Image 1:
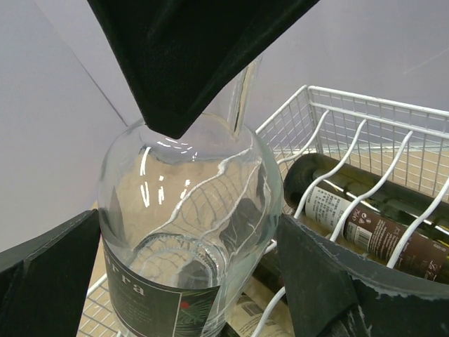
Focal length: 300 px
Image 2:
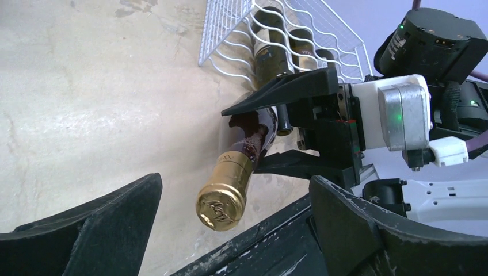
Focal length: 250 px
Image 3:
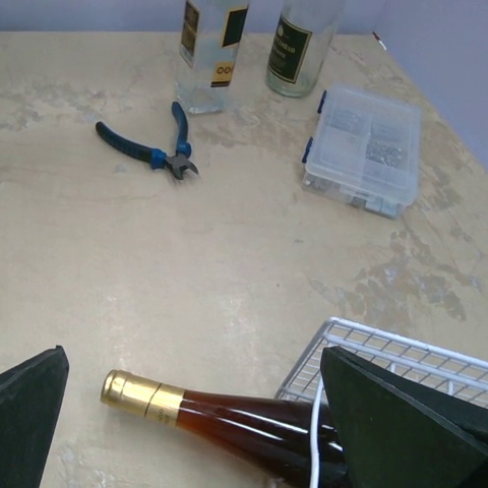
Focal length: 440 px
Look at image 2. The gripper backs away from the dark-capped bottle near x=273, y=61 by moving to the left.
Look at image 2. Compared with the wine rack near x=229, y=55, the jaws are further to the right in the image.
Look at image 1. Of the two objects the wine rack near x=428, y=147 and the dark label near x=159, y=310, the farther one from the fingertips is the wine rack.
